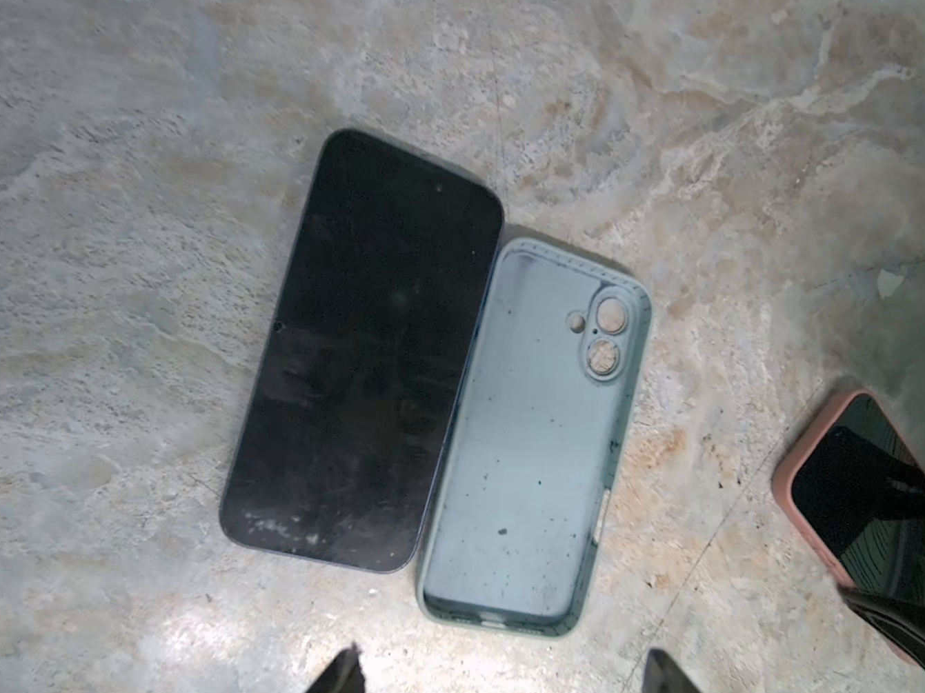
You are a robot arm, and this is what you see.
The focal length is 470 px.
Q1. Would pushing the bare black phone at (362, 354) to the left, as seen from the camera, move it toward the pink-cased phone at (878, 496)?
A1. no

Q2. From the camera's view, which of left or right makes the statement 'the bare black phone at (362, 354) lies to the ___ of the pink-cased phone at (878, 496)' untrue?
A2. right

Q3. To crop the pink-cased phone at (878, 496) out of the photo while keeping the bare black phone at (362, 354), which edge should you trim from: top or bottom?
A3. bottom

